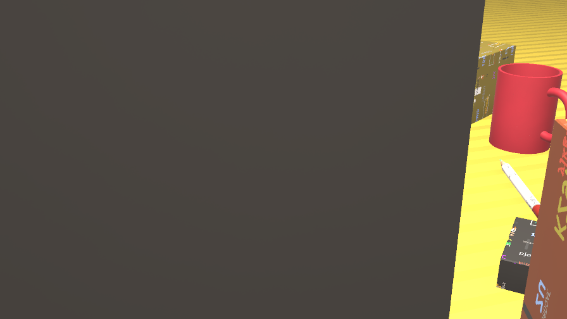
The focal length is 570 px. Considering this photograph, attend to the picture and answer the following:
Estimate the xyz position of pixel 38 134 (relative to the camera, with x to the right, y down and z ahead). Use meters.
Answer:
(-0.119, -0.012, 0.279)

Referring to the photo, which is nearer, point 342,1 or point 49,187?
point 342,1

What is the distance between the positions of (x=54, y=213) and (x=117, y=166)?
4.4 centimetres

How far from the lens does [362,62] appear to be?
0.264 meters

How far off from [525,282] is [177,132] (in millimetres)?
281

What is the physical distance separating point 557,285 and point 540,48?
1.024m

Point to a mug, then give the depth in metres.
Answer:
(526, 107), 0.639 metres

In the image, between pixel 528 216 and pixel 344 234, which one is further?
pixel 528 216

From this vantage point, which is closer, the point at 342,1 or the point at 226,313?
the point at 342,1

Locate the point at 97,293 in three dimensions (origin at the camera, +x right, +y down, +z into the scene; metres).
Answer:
(-0.103, 0.074, 0.315)

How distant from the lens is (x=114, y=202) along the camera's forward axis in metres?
0.293

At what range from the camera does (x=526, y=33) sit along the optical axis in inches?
52.05

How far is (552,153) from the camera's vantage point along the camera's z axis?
0.279 m

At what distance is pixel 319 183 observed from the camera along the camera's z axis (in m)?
0.289

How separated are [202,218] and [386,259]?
0.100 metres

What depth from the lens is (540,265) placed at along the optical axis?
294 millimetres

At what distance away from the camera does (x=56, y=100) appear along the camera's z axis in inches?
10.71

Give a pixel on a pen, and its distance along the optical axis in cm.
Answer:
(521, 187), 55.9 cm

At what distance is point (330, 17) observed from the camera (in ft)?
0.842
